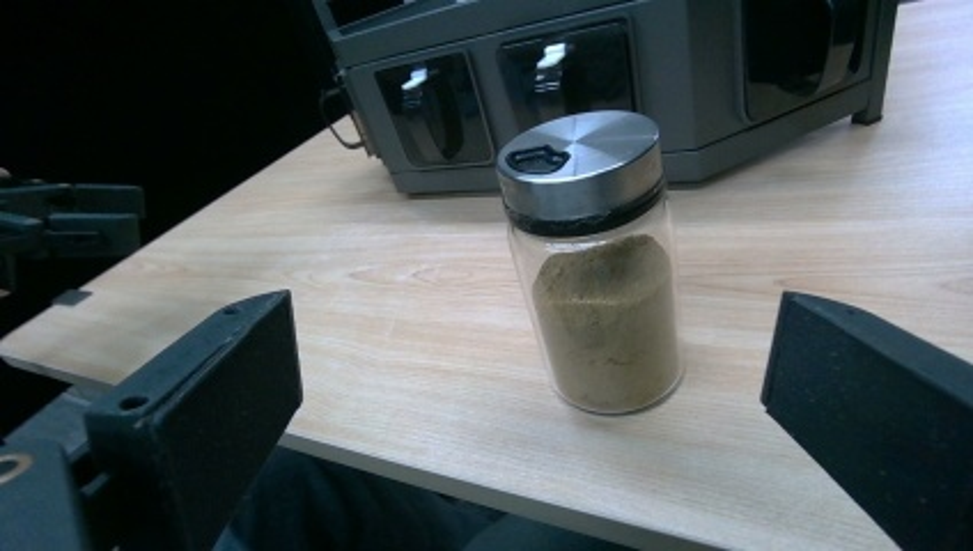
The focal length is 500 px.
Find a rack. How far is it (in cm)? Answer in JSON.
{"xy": [689, 104], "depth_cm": 35.4}
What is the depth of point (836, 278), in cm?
27.8
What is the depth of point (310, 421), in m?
0.300
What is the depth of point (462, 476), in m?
0.240
